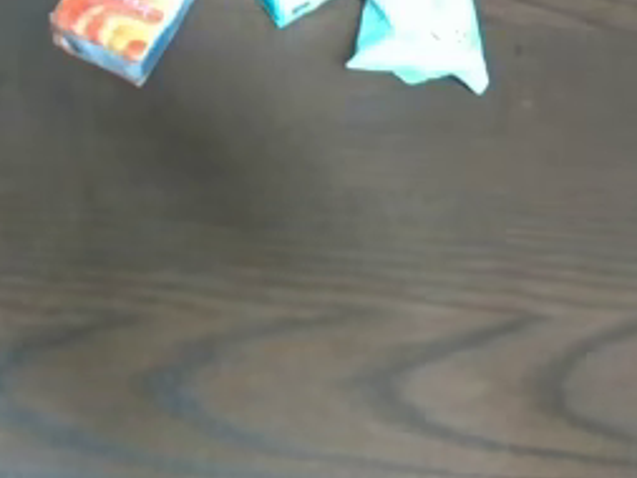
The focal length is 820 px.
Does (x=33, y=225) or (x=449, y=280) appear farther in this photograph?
(x=449, y=280)

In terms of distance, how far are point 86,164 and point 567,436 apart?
0.964 ft

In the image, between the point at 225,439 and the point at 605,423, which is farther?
the point at 605,423

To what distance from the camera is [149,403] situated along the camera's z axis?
1.292ft

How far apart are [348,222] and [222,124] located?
3.39 inches

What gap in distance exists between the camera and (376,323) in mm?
435

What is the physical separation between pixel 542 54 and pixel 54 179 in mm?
297

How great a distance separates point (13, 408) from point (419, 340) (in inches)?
8.26

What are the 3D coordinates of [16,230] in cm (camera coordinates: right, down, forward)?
(-15.2, -0.4, 40.4)

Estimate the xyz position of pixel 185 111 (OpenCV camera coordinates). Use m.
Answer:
(-0.073, -0.067, 0.445)

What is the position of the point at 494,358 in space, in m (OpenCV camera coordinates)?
(0.095, 0.065, 0.445)

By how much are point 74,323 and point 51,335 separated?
0.013 m

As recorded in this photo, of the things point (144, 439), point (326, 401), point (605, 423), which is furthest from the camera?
point (605, 423)

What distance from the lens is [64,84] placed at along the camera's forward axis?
43.4 centimetres

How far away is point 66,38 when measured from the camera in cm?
42.5

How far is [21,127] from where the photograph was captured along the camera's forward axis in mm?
421

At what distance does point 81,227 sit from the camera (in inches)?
16.24

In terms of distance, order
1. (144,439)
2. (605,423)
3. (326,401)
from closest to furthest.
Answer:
(144,439)
(326,401)
(605,423)

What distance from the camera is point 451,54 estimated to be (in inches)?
18.37

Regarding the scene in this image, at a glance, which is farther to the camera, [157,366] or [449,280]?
[449,280]

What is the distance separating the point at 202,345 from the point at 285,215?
0.277ft

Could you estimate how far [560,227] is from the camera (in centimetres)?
47.9

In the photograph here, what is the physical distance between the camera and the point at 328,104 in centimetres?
46.8
